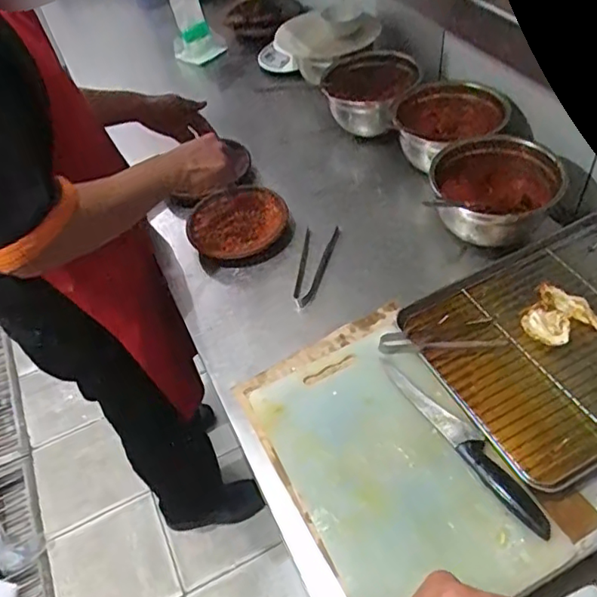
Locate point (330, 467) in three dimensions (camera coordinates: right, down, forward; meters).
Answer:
(0.039, 0.202, 0.673)

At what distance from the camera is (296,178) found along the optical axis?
107.6 cm

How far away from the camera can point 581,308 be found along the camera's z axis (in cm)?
76.9

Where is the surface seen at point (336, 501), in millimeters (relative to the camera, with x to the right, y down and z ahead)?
(44, 234, 648)

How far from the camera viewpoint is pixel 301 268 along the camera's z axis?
90.1 cm

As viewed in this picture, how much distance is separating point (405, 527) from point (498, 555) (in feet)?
0.323

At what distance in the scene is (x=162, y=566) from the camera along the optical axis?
151.1 centimetres

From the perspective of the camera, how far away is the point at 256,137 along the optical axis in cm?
122.7

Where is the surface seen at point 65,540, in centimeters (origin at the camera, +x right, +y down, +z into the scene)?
(-63.9, 66.2, 154.9)

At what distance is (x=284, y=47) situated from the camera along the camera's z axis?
4.088 feet

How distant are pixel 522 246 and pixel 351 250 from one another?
26.2cm

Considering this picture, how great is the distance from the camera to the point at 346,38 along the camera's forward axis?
119.9cm

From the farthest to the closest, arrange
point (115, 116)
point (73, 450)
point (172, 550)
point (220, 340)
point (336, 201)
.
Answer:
1. point (73, 450)
2. point (172, 550)
3. point (115, 116)
4. point (336, 201)
5. point (220, 340)

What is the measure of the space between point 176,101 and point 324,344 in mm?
577

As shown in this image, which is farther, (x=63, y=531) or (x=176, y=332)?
(x=63, y=531)

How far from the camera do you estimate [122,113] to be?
1123 mm

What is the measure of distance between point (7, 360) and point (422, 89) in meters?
1.494

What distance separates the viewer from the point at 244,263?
91.2 centimetres

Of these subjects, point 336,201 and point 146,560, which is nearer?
point 336,201

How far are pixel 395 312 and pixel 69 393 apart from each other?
1313 millimetres

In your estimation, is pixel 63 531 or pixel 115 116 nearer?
pixel 115 116

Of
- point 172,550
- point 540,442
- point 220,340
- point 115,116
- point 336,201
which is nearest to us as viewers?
point 540,442

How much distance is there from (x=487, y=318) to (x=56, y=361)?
2.340 feet
